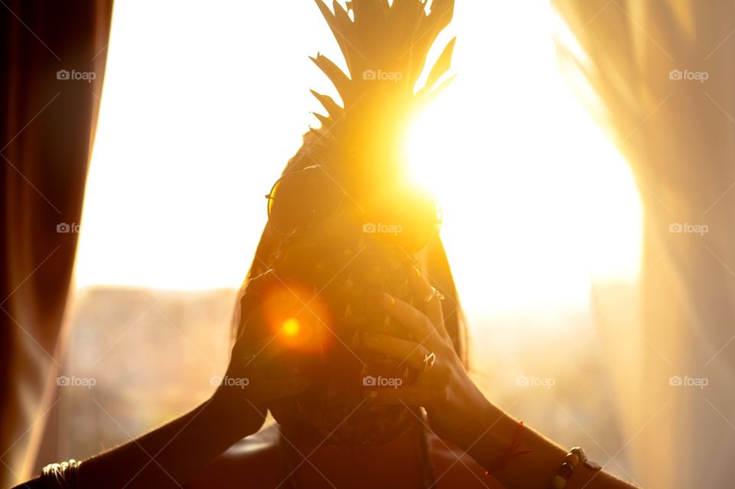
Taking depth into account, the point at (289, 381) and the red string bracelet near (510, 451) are 21.5 cm apart.
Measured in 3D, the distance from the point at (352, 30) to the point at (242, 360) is 32.9 cm.
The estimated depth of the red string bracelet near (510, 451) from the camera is 69.1 cm.
